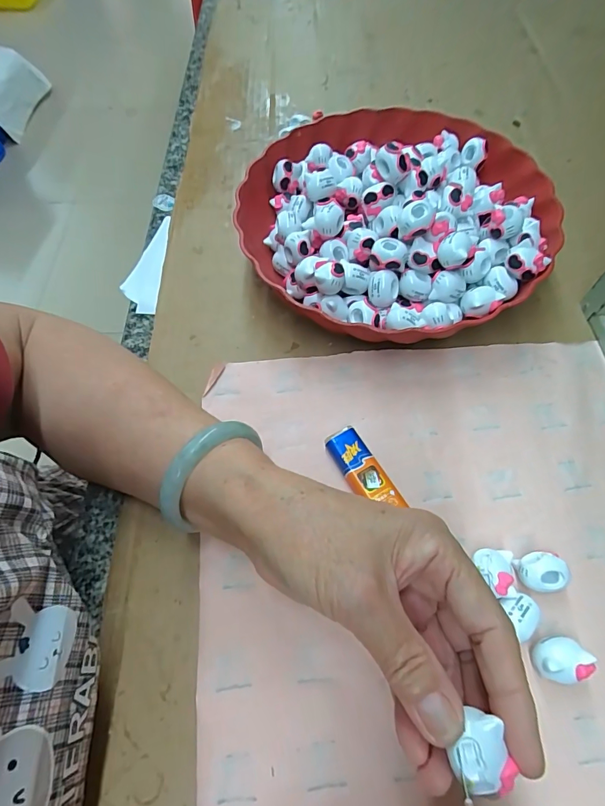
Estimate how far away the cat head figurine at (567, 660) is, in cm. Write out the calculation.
Edge pixels: (531, 660), (596, 660)
Physical span ≈ 3.4 cm
Span in pixels = 596 - 531 = 65 px
Focal length ≈ 410 px
Distance from the camera = focal length × physical span / span in pixels = 410 × 3.4 / 65 = 21.4 cm
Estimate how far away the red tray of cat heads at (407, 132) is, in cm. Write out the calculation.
Edge pixels: (233, 224), (563, 224)
Physical span ≈ 26.8 cm
Span in pixels = 563 - 233 = 330 px
Distance from the camera = focal length × physical span / span in pixels = 410 × 26.8 / 330 = 33.3 cm
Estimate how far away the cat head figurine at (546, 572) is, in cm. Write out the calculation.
Edge pixels: (517, 572), (569, 572)
Physical span ≈ 3.0 cm
Span in pixels = 569 - 517 = 52 px
Distance from the camera = focal length × physical span / span in pixels = 410 × 3.0 / 52 = 23.7 cm
